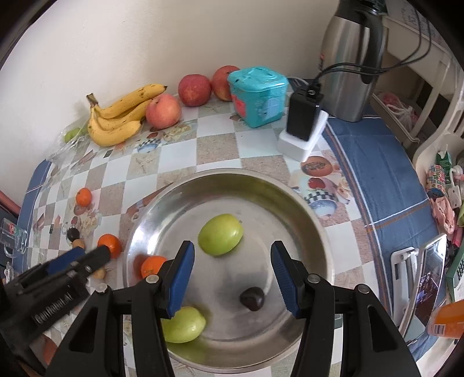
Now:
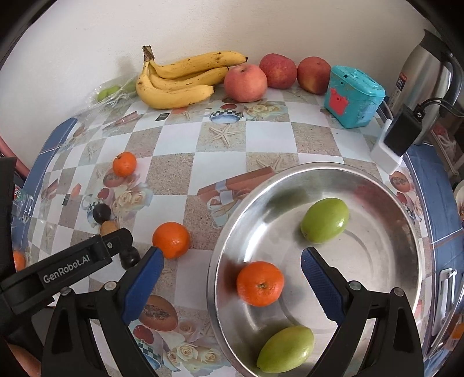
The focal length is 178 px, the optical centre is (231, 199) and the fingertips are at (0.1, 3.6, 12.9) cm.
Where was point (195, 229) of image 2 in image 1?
[125, 237]
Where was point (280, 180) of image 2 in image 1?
[166, 194]
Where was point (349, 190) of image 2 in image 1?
[235, 189]
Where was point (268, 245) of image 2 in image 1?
[168, 242]
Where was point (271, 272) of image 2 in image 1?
[157, 262]
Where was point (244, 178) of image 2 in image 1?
[153, 196]
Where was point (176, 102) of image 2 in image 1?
[115, 140]
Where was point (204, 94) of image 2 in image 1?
[133, 130]
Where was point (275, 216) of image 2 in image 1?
[172, 220]
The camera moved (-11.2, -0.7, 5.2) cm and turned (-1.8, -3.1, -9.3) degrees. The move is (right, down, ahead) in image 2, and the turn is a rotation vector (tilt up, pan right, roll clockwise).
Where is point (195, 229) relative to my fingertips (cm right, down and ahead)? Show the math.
In image 1: (125, 237)
Lens distortion: too large to triangulate
Estimated depth ≈ 18.0 cm
Right of the camera = (x - centre x) * depth / focal length = (195 - 231) * 18.0 / 178 = -3.6 cm
Down from the camera = (y - centre y) * depth / focal length = (229 - 199) * 18.0 / 178 = 3.0 cm
Offset = (right, down, depth) - fingertips = (-3.6, 3.0, 18.0) - (0.1, 3.6, 12.9) = (-3.7, -0.6, 5.1) cm
Is that point where the fingertips would close? no
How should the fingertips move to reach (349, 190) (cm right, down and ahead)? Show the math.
In image 1: (235, 189)
Lens distortion: too large to triangulate
Estimated depth ≈ 16.6 cm
Right of the camera ≈ 13.1 cm
Down from the camera ≈ -1.0 cm
Offset = (right, down, depth) - fingertips = (13.1, -1.0, 16.6) - (0.1, 3.6, 12.9) = (13.0, -4.6, 3.7) cm
Is that point where the fingertips would close? no
